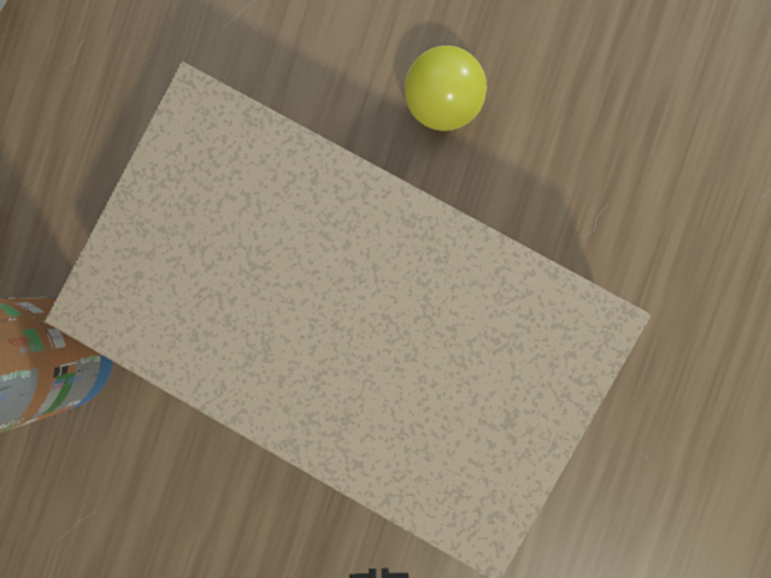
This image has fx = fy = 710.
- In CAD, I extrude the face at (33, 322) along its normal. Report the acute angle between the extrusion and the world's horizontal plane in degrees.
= 0
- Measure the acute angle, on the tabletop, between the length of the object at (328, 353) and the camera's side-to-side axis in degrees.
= 29
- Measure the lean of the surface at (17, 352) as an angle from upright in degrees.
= 0
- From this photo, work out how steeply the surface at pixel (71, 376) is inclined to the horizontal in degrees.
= 90
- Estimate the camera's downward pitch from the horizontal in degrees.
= 85
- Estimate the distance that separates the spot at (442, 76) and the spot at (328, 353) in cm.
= 13.9
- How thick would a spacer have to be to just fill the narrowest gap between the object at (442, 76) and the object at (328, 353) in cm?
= 3.6
